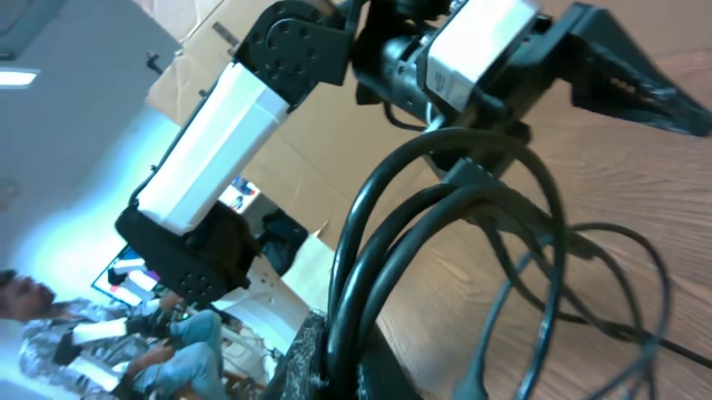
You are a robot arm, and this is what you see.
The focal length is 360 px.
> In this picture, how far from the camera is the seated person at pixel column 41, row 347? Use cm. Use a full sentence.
The seated person at pixel column 41, row 347 appears at a camera distance of 135.5 cm.
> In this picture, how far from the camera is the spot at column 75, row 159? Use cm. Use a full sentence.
The spot at column 75, row 159 appears at a camera distance of 330.9 cm.
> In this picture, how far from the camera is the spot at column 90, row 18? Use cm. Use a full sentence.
The spot at column 90, row 18 appears at a camera distance of 311.0 cm.
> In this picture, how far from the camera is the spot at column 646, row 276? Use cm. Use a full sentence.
The spot at column 646, row 276 appears at a camera distance of 43.1 cm.
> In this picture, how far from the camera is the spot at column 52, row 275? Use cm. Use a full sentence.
The spot at column 52, row 275 appears at a camera distance of 344.4 cm.
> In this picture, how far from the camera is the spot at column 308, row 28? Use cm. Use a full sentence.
The spot at column 308, row 28 appears at a camera distance of 23.0 cm.
